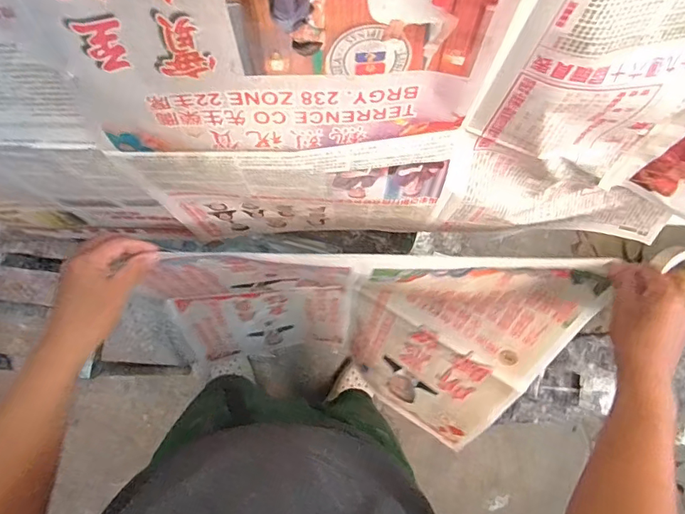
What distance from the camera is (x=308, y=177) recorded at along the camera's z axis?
17.64 inches

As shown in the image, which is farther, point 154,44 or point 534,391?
point 534,391

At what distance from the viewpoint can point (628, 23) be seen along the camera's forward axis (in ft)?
0.92

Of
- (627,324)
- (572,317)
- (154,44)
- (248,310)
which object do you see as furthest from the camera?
(248,310)

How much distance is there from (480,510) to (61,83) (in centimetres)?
156.4

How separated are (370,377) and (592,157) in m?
0.66

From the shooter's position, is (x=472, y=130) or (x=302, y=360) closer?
(x=472, y=130)

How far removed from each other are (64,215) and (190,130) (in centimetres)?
33.9

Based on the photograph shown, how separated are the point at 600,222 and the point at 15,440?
0.72 meters

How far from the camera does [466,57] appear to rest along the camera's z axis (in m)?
0.32

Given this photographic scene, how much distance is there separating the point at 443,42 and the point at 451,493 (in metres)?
1.48

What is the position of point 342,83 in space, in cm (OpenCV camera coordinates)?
(0.0, -12.4, 34.0)

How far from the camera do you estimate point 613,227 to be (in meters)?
0.68

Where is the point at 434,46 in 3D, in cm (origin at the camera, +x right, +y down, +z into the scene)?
(6.0, -13.9, 31.4)

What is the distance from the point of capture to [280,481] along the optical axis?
0.37 m

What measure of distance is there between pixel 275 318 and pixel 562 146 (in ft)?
2.14

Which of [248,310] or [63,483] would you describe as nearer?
[248,310]

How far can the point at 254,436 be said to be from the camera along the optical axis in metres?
0.43

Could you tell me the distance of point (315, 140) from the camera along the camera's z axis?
39.2cm

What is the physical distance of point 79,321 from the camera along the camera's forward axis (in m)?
0.46

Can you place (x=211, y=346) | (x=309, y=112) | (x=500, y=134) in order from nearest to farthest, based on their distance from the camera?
1. (x=309, y=112)
2. (x=500, y=134)
3. (x=211, y=346)

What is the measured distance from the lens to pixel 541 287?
0.63 m

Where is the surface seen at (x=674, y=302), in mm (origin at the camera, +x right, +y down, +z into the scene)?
(342, 47, 493)
